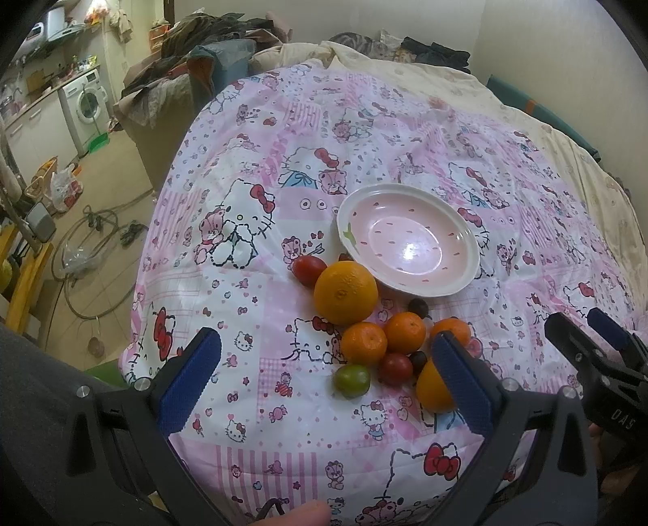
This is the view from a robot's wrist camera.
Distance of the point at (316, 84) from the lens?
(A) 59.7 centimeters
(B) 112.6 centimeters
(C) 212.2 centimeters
(A) 59.7 centimeters
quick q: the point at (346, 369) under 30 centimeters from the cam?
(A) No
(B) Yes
(B) Yes
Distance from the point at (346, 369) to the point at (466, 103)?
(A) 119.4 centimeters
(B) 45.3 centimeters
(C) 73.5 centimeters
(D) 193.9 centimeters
(A) 119.4 centimeters
